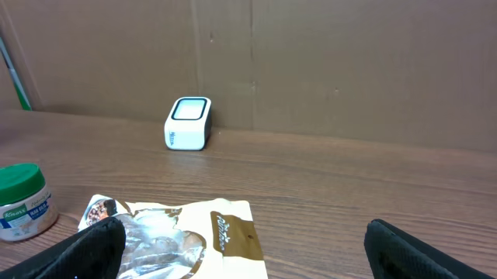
> Is the green round cap at pixel 21,177 within 20 cm of the gripper's fingertips, taking the shortest straight path? Return JSON.
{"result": false}
> Is it necessary for the green-lidded jar to move right to become aligned with the motionless gripper? Return JSON.
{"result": true}
